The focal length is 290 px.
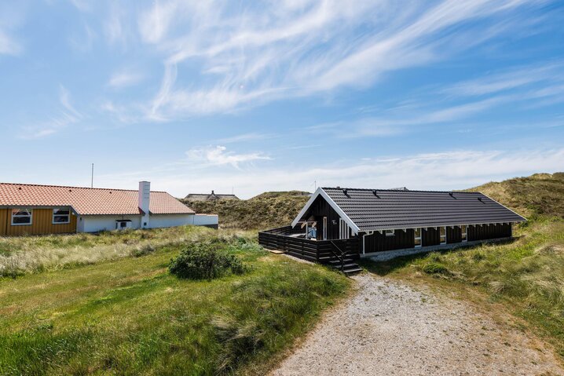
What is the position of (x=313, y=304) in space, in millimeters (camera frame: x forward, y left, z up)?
(10883, -1192, -4356)

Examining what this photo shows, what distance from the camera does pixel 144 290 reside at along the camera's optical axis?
12.0m

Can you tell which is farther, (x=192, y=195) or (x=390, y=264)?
(x=192, y=195)

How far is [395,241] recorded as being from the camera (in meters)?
20.2

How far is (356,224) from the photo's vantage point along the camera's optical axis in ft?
59.7

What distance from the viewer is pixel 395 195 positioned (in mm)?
24203

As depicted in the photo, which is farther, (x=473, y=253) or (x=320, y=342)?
(x=473, y=253)

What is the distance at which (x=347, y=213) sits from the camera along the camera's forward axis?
1911cm

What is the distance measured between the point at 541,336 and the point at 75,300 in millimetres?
15938

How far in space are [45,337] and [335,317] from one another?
8.45 m

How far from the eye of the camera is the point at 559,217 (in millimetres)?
34062

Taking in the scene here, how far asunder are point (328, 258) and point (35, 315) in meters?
13.3

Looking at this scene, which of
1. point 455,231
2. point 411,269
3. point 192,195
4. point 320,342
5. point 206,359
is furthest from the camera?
point 192,195

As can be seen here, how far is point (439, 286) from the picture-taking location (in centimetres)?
1393

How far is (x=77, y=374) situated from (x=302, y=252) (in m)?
13.6

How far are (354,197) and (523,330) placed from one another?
13.1m

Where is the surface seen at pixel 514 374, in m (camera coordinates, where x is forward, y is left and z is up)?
(7.00, -5.59, -4.50)

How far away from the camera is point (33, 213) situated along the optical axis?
2867 cm

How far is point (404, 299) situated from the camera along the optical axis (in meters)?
12.0

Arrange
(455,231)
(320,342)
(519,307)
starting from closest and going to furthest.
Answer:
(320,342) → (519,307) → (455,231)

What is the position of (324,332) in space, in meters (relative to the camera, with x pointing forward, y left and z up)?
(9.02, -1.30, -4.49)

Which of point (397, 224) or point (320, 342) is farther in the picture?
point (397, 224)

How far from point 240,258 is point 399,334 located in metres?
10.8
